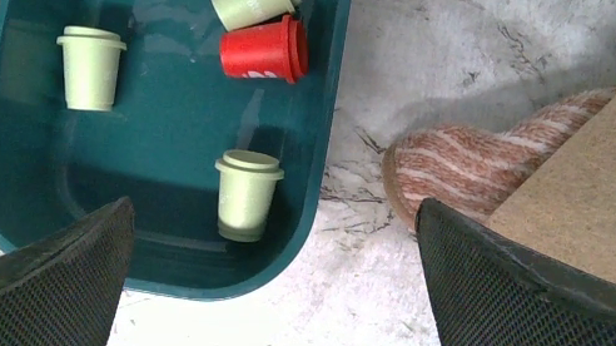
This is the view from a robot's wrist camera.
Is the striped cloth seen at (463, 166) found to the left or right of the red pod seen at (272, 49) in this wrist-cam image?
right

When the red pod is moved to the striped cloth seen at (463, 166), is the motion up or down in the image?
down

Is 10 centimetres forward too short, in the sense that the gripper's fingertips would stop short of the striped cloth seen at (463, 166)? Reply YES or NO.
NO

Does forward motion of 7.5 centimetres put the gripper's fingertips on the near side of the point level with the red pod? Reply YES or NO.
YES

